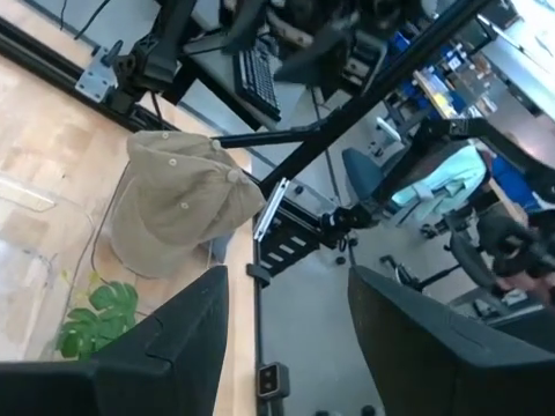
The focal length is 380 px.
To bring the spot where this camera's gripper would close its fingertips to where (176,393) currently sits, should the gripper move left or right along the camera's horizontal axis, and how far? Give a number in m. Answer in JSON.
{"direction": "left", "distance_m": 0.018}

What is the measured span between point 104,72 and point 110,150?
0.20 meters

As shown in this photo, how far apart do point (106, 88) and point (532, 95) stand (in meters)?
5.70

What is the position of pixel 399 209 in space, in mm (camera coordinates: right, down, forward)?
(830, 13, 2643)

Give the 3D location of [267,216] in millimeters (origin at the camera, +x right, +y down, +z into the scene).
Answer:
(-24, 20, 842)

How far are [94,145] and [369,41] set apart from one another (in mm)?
507

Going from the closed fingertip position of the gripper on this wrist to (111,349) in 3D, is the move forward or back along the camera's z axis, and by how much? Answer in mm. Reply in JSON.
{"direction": "back", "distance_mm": 49}

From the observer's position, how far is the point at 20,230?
46.4cm

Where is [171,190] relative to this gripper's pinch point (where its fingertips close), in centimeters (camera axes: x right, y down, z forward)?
(-13.6, -4.3, 35.7)

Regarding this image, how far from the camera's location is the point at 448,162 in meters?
2.60

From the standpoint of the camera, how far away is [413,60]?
2.206 feet

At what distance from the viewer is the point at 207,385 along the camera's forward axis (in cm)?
7.9

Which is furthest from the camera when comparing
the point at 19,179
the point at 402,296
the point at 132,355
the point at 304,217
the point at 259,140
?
the point at 304,217

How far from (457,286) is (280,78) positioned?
373.8cm

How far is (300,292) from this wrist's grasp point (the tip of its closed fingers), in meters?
2.36

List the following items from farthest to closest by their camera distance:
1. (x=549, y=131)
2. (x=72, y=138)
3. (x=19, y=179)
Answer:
1. (x=549, y=131)
2. (x=72, y=138)
3. (x=19, y=179)

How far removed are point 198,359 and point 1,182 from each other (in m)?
0.55

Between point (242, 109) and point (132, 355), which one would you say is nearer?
point (132, 355)

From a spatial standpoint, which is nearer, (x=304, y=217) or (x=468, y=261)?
(x=304, y=217)

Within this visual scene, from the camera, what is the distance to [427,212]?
105.12 inches

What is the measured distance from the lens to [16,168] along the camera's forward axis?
1.674 feet

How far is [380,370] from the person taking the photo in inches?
3.43

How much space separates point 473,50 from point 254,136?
5.62m

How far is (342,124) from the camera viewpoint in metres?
0.76

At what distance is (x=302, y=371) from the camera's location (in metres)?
2.03

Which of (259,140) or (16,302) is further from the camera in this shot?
(259,140)

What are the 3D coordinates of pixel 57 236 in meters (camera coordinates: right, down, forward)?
(-0.306, 0.039, 0.496)
